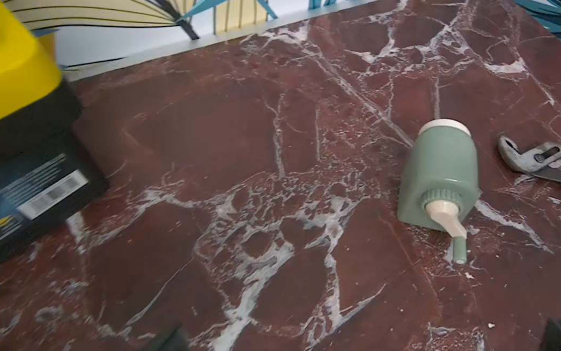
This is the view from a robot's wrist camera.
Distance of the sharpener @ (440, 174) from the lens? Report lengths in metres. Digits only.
0.269
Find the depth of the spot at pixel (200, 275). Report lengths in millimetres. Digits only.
334
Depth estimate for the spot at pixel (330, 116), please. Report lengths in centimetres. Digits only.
40.7
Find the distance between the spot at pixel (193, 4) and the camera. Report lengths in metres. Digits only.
0.464
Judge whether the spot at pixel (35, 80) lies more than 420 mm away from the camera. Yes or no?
No
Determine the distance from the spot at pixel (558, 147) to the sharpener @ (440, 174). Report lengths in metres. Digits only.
0.209
